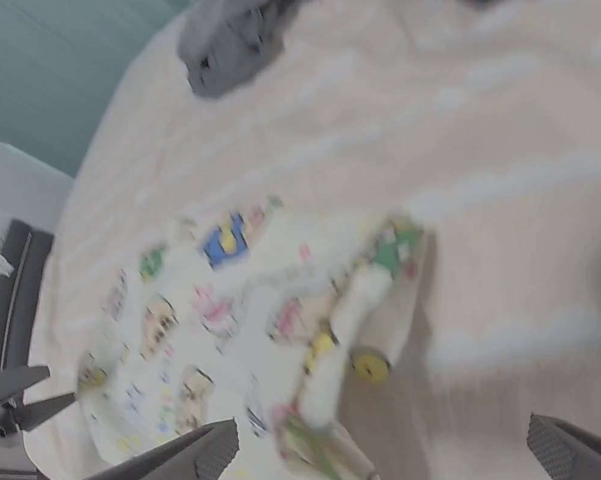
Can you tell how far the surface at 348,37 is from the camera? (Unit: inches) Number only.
10.5
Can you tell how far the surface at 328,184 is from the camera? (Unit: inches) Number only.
8.3
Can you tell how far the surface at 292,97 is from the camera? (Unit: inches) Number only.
11.1
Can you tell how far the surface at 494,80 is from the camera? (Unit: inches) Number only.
6.2
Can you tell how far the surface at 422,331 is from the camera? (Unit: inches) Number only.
5.3
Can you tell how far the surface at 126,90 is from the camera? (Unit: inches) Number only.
39.9
